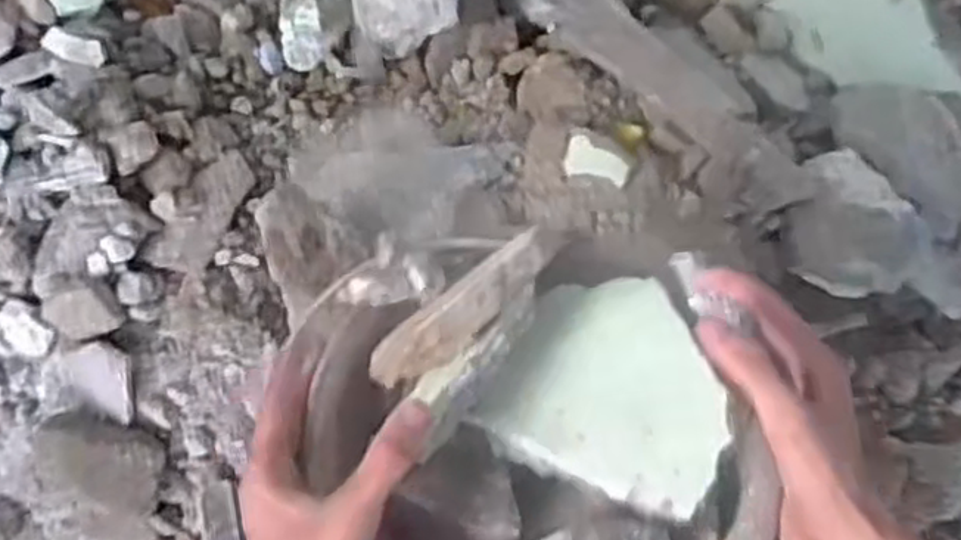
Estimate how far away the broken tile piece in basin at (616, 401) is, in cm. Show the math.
Edges: (516, 343), (731, 443)
True span ≈ 11.9 cm
Span in the image = √((731 - 516)² + (443 - 343)²) = 237 px
Focal length ≈ 990 px
Depth = focal length · true span / span in the image = 990 · 11.9 / 237 = 49.7 cm
